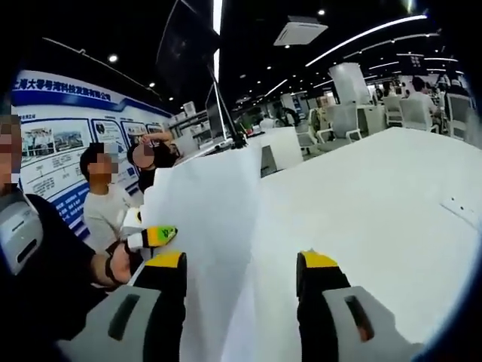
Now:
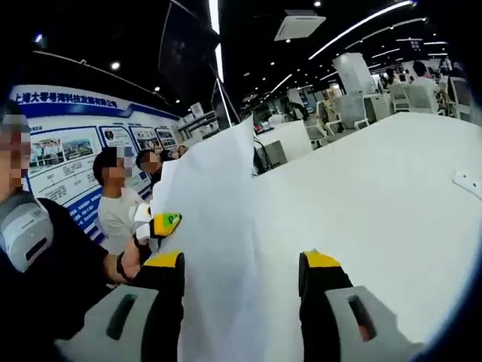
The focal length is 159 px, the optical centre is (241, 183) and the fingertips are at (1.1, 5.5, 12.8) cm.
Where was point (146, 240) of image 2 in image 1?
[138, 249]
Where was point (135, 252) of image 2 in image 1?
[125, 257]
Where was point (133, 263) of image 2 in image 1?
[123, 268]
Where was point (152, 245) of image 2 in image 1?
[144, 253]
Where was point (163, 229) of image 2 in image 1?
[158, 241]
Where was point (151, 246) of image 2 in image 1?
[142, 254]
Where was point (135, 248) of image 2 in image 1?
[126, 254]
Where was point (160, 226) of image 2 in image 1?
[154, 238]
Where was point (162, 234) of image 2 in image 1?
[156, 245]
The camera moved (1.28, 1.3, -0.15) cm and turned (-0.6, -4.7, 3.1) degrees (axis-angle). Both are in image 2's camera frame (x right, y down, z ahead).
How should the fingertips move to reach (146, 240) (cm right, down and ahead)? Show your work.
In image 1: (138, 249)
Lens distortion: too large to triangulate
Depth ≈ 21.3 cm
Right of the camera ≈ -15.4 cm
Down from the camera ≈ 9.3 cm
From the fingertips = (right, down, depth) − fingertips = (-15.4, 9.3, 21.3) − (1.1, 5.5, 12.8) = (-16.5, 3.8, 8.5) cm
Would the fingertips close on that exact spot? no
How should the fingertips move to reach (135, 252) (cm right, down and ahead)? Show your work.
In image 1: (125, 257)
Lens distortion: too large to triangulate
Depth ≈ 22.4 cm
Right of the camera ≈ -19.5 cm
Down from the camera ≈ 12.6 cm
From the fingertips = (right, down, depth) − fingertips = (-19.5, 12.6, 22.4) − (1.1, 5.5, 12.8) = (-20.6, 7.1, 9.6) cm
Would the fingertips close on that exact spot? no
